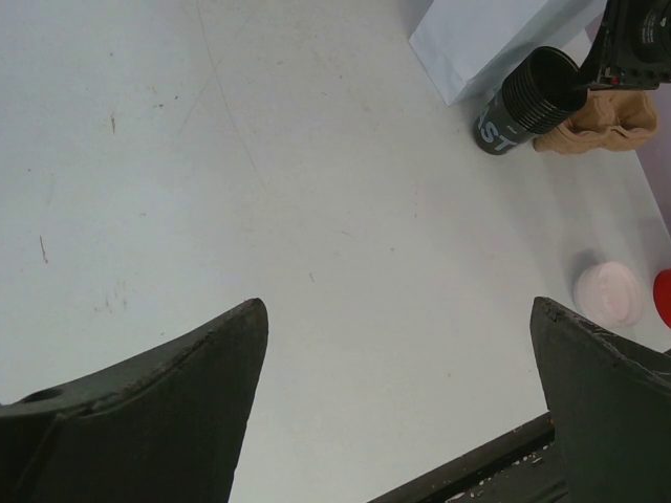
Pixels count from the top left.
length (the black cup)	15.4 centimetres
closer: the white lid or the black cup	the black cup
the black cup breadth	8.2 centimetres
